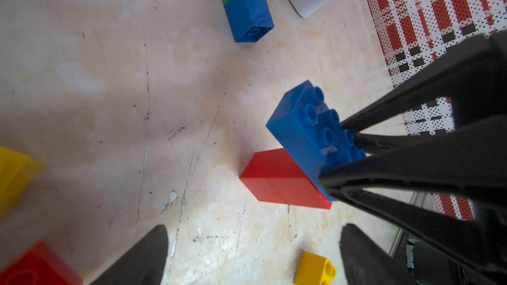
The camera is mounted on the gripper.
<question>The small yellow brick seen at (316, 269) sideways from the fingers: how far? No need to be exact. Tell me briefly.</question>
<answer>Around 61 mm right.</answer>
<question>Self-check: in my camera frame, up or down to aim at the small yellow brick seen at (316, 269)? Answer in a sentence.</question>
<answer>Camera frame says down.</answer>
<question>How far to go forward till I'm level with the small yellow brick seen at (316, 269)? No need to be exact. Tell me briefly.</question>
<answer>Something like 50 mm.</answer>
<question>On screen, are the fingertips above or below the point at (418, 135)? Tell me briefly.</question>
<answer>In the shot, the fingertips are below the point at (418, 135).</answer>
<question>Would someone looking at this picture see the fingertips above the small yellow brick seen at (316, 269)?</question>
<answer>Yes.</answer>
